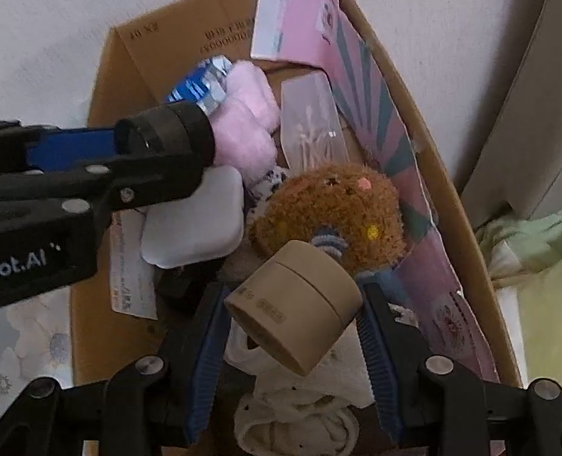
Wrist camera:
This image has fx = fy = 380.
Q1. Is the spot at pixel (136, 234) out past 32 centimeters from the camera?
Options: Yes | No
A1. No

Q2. Looking at this photo, is the spot at pixel (522, 161) farther from the camera than the spot at pixel (297, 245)?
Options: Yes | No
A2. Yes

Q3. How far into the scene is the spot at pixel (385, 340), counting from the camera?
Options: 4 centimeters | 9 centimeters | 3 centimeters | 6 centimeters
A3. 9 centimeters

Q4. Depth to the spot at pixel (204, 257), please.
Options: 30 centimeters | 18 centimeters | 51 centimeters | 87 centimeters
A4. 18 centimeters

Q5. farther from camera: the spot at pixel (317, 428) or the spot at pixel (8, 387)?
Options: the spot at pixel (8, 387) | the spot at pixel (317, 428)
A5. the spot at pixel (8, 387)

Q6. Not the pixel distance, the real one: how far is the spot at pixel (204, 257) from the spot at pixel (522, 161)?
Options: 36 centimeters | 17 centimeters
A6. 36 centimeters

